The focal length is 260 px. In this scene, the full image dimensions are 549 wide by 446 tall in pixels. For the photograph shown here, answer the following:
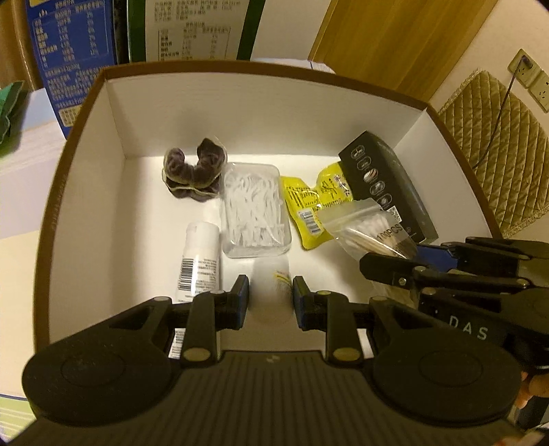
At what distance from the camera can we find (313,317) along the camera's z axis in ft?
0.316

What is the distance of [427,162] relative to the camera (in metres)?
0.260

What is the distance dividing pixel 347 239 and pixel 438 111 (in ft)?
2.451

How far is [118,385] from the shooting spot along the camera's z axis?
42mm

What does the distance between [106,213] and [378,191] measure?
247 millimetres

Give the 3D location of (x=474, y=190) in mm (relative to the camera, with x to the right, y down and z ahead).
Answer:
(207, -29, 200)

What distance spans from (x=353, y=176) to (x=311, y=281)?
0.116 metres

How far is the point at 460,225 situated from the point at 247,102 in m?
0.251

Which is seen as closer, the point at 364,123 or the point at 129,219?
the point at 129,219

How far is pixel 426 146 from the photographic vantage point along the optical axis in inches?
10.14

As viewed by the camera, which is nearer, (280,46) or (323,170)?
(323,170)

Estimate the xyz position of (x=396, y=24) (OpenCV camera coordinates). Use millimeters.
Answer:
(267, -420, 382)

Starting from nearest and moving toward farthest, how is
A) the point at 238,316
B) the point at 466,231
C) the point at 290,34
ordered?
the point at 238,316 → the point at 466,231 → the point at 290,34

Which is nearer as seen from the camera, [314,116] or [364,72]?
[314,116]

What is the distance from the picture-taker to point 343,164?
0.265 m

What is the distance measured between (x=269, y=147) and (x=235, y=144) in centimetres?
3.8

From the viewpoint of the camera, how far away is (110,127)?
0.598 feet

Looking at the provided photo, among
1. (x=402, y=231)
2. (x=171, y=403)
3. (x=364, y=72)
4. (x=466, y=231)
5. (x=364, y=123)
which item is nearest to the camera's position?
(x=171, y=403)

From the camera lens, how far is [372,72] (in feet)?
1.667

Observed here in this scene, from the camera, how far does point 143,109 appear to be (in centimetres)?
19.3

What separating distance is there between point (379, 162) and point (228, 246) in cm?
16.4

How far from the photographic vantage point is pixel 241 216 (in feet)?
0.716

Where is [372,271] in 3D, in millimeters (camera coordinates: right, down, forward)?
(67, 35, 159)
